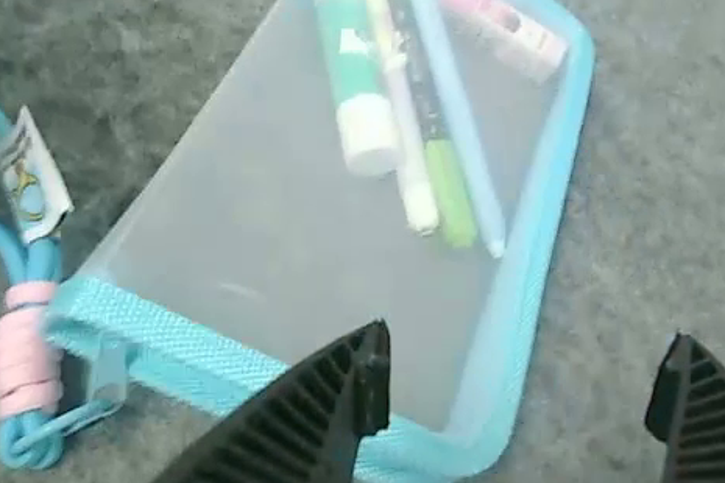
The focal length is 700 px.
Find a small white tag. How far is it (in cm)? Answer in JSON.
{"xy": [33, 186], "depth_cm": 20.3}
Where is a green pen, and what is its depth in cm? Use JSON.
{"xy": [438, 150], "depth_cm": 26.7}
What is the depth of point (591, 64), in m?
0.322
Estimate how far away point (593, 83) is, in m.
0.318
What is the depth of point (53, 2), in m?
0.237
